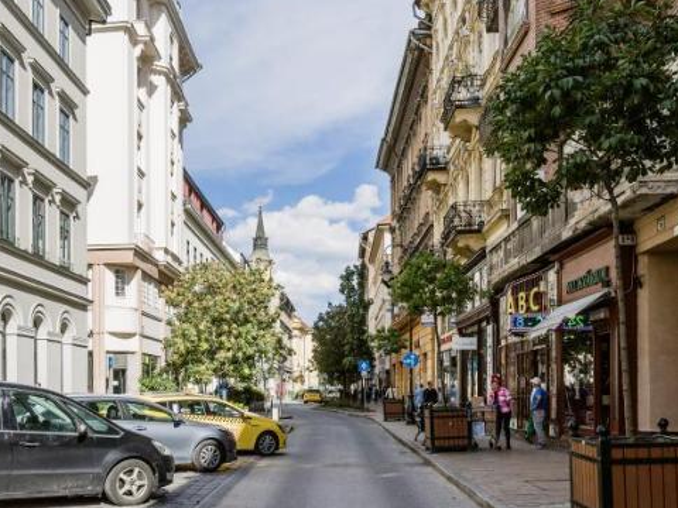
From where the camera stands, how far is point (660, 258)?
18.7m

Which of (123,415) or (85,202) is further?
(85,202)

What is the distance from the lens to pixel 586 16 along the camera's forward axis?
9.65 meters

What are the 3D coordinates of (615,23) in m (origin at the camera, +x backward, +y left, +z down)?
(-9.58, -2.53, -2.13)

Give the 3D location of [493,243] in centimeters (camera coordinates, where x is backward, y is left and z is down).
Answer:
(-3414, -507, -35)

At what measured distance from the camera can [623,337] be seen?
9.12m

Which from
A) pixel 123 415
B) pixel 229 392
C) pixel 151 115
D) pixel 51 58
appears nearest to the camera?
pixel 123 415

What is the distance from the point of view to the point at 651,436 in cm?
868

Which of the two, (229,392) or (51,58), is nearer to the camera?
(51,58)

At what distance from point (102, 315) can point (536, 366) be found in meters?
26.6

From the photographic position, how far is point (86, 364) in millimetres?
40596

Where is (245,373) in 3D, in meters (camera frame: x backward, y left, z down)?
(-47.33, 4.44, 5.57)

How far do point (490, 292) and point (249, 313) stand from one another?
1517 centimetres

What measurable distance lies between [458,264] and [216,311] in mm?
15589

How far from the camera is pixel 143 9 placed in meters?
54.8

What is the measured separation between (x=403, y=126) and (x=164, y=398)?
4154 cm

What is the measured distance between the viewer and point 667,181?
16890 mm

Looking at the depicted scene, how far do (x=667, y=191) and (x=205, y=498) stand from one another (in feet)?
29.2

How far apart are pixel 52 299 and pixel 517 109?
28.9 metres

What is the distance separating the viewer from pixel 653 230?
18440mm

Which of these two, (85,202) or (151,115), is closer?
(85,202)

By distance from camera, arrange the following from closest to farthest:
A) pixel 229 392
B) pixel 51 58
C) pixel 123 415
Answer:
pixel 123 415 < pixel 51 58 < pixel 229 392

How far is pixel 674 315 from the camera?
741 inches
